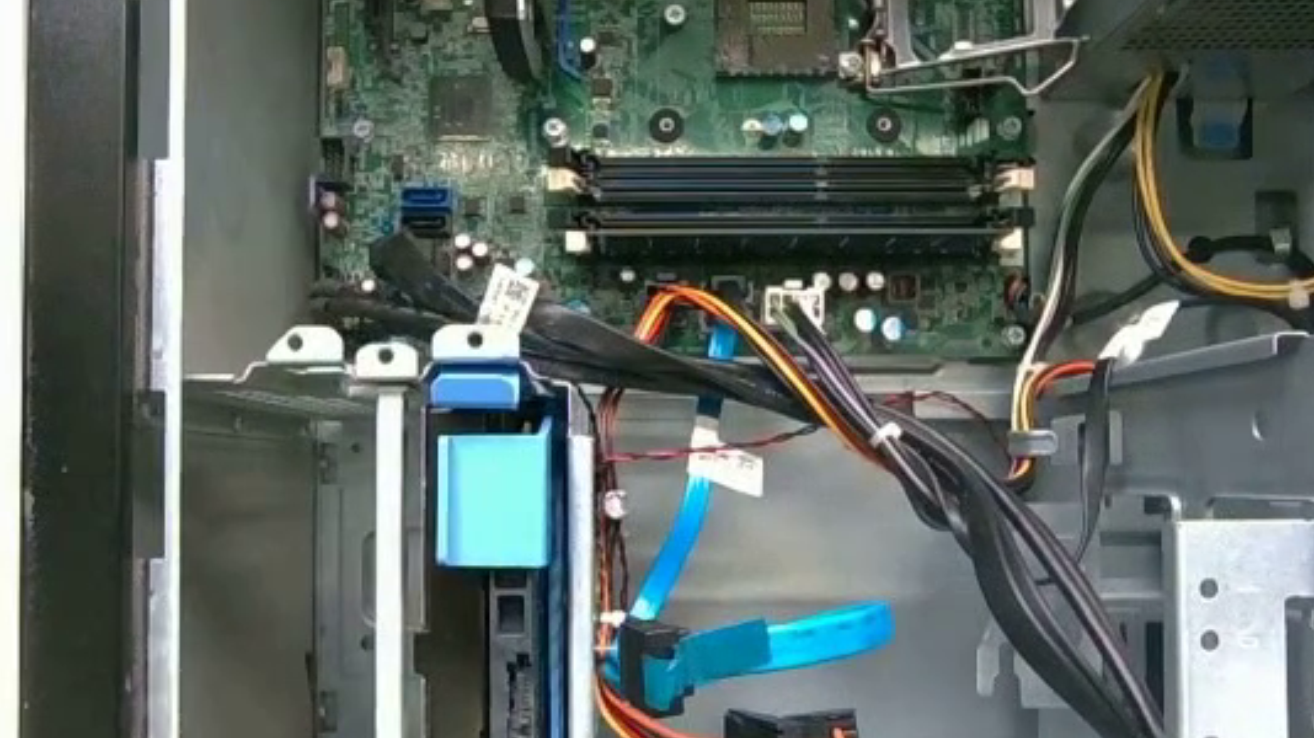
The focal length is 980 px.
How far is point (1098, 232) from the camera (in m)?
0.341
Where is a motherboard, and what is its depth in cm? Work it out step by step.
Location: (596, 45)
Opposite edges: (324, 79), (1028, 104)
Apparent size = √((1028 - 324)² + (104 - 79)²) = 704 px
Actual size ≈ 24.2 cm
Depth = focal length · actual size / apparent size = 980 · 24.2 / 704 = 33.7 cm
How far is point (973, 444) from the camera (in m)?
0.338
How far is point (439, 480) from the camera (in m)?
0.197
